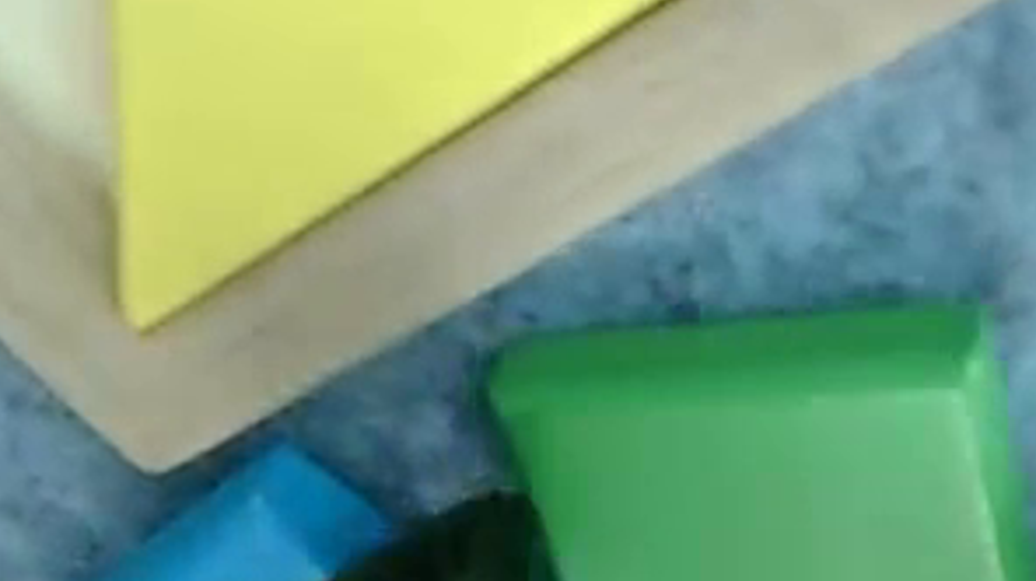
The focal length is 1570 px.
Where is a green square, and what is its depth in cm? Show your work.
Pixel: (778, 502)
Endpoints: (554, 553), (1025, 512)
Apparent size = √((1025 − 554)² + (553 − 512)²) = 473 px
Real size ≈ 3.4 cm
Distance from the camera = focal length × real size / apparent size = 1570 × 3.4 / 473 = 11.3 cm
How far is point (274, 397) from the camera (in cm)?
11.0
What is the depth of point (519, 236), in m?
0.100
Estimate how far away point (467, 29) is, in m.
0.091
